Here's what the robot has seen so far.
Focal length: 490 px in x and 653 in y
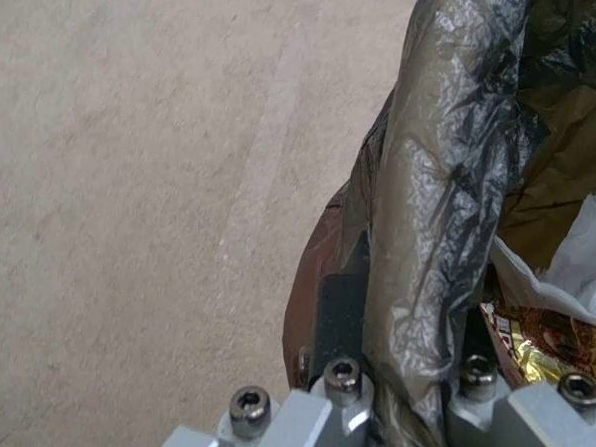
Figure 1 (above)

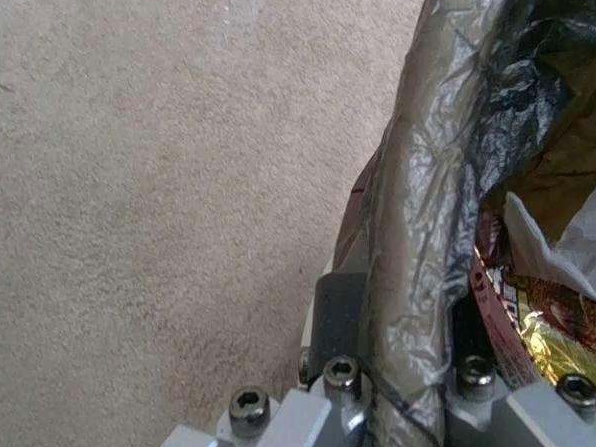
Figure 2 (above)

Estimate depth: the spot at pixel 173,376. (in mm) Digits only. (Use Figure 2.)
363
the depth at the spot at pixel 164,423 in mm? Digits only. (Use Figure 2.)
352
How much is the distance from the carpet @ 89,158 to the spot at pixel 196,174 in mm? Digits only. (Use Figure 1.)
155
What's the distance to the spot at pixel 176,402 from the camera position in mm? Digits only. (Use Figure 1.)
517
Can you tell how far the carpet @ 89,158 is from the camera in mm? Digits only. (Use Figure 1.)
715
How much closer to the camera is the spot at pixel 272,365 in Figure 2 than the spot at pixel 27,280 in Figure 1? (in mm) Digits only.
235
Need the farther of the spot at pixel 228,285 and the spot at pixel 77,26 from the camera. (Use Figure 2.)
spot at pixel 77,26
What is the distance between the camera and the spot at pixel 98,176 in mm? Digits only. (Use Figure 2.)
417
